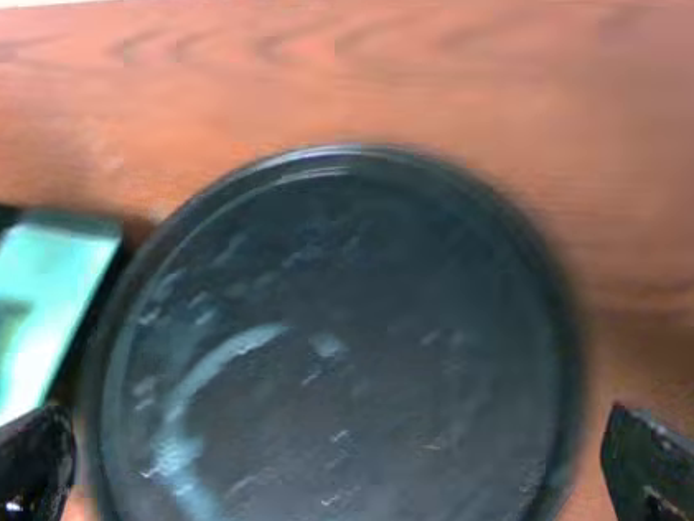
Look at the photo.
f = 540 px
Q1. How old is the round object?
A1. Can't tell from the photo.

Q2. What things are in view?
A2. Dark round object, shiny green object, wooden surface, gripper tips.

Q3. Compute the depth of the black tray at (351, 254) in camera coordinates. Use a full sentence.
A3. The black tray at (351, 254) appears at a camera distance of 40.8 cm.

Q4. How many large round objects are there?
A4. There is one large round object.

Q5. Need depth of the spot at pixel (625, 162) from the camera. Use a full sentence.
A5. The spot at pixel (625, 162) is at a depth of 38.6 cm.

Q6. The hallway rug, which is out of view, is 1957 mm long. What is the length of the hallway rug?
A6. The hallway rug is 1957 mm long.

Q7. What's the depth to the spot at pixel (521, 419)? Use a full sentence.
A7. The estimated depth of the spot at pixel (521, 419) from the camera is 32.8 cm.

